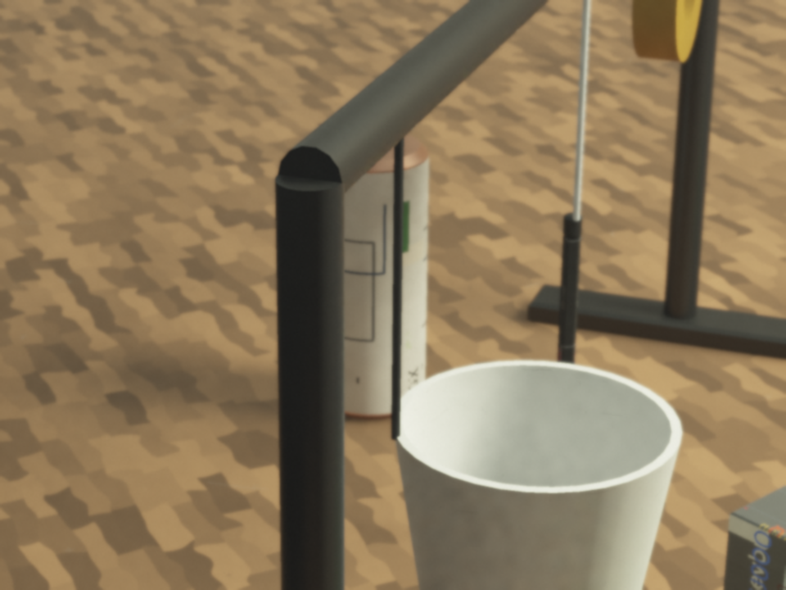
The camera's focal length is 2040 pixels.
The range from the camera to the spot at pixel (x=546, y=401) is 67 centimetres.
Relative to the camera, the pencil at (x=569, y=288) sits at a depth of 83 centimetres.
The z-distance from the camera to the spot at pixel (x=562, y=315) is 83 centimetres.
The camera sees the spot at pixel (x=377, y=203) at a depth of 95 centimetres.
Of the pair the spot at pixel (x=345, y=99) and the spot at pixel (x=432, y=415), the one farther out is the spot at pixel (x=345, y=99).
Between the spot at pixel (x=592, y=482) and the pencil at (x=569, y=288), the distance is 17 centimetres.
